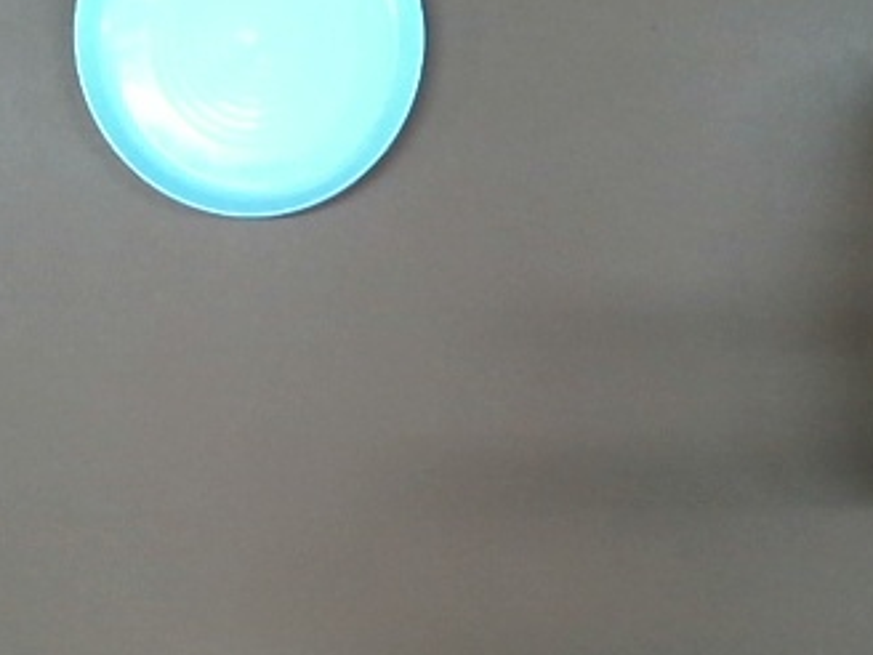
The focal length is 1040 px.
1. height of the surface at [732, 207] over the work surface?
Roughly 0.0 cm.
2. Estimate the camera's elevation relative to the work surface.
Roughly 58.2 cm.
